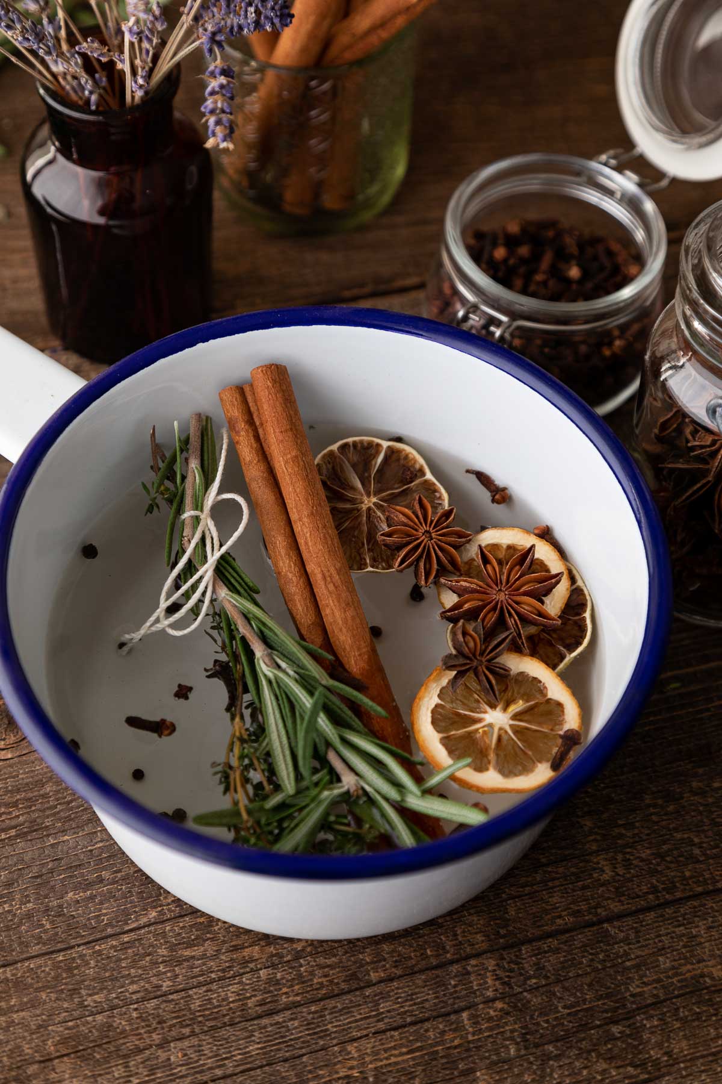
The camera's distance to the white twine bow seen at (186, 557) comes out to 382 millimeters.
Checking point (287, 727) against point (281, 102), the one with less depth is point (287, 727).
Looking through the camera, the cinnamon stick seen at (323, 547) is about 399 millimeters away.
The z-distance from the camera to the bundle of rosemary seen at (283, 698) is 365 millimeters.
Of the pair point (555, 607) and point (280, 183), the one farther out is point (280, 183).
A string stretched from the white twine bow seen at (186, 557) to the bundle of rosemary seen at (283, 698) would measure 44 millimeters.
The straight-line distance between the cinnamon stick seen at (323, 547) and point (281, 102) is 138 millimeters.
